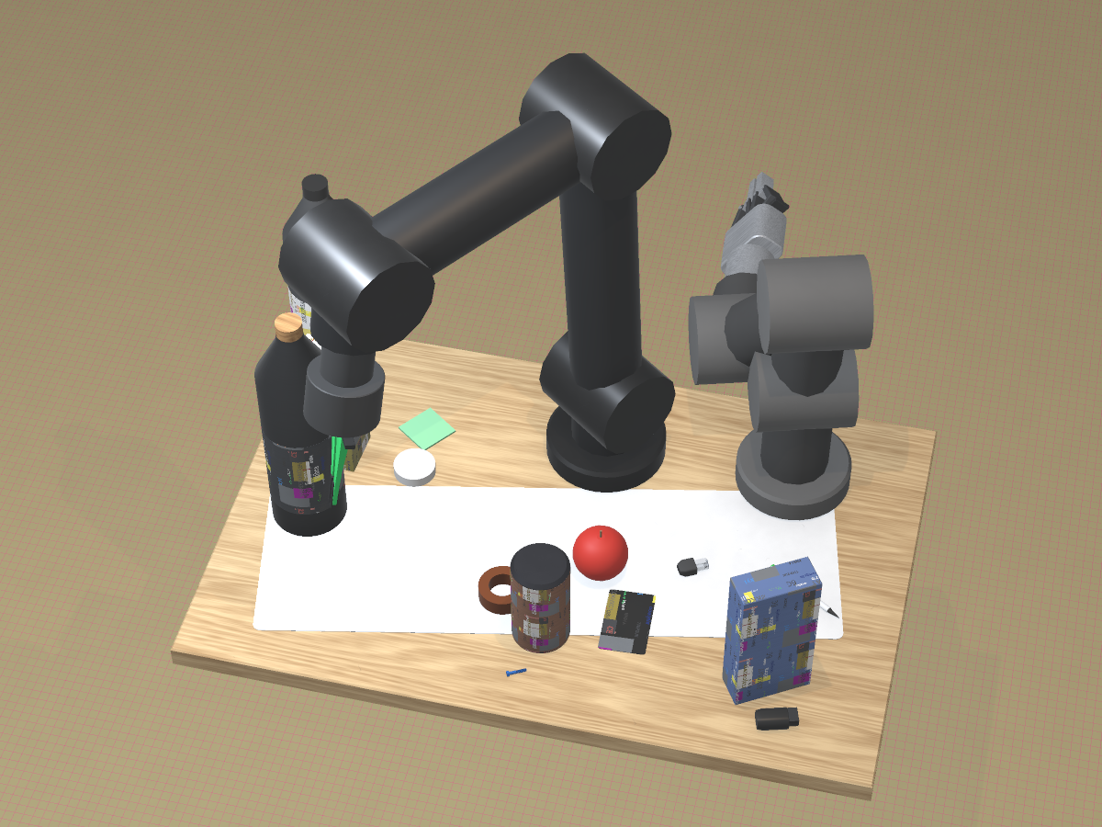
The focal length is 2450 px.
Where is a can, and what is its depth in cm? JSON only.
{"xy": [540, 597], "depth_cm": 266.9}
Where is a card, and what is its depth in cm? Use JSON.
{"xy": [626, 621], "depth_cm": 277.7}
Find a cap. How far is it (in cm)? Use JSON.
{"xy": [414, 467], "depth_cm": 291.9}
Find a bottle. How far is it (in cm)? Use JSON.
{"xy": [293, 436], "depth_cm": 273.6}
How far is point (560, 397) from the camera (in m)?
2.859
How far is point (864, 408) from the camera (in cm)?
404.3
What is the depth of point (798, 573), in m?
2.596
